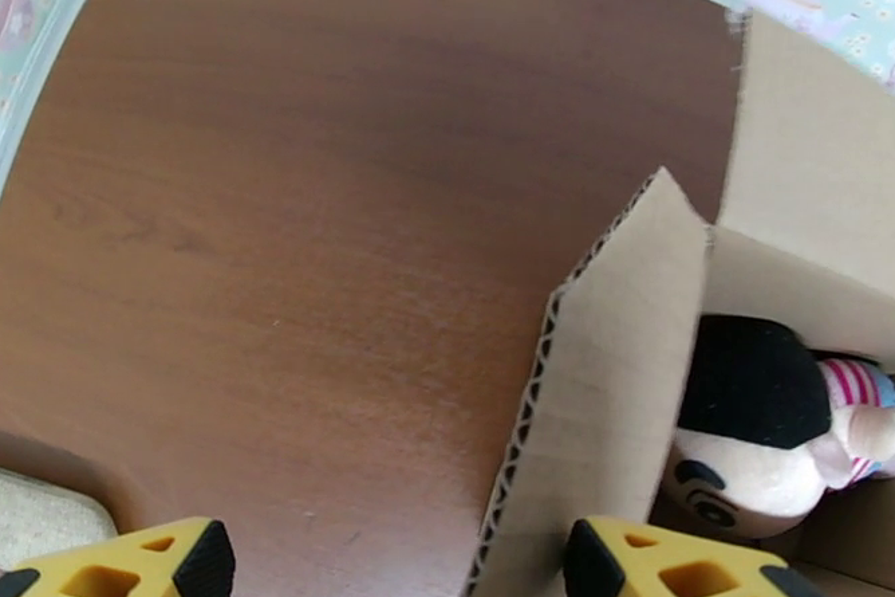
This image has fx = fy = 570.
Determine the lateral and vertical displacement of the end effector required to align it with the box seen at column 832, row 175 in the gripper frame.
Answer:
5.5 inches to the right, 1.8 inches up
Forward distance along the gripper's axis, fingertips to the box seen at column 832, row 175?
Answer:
3.1 inches
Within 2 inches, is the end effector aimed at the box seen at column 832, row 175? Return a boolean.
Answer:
False
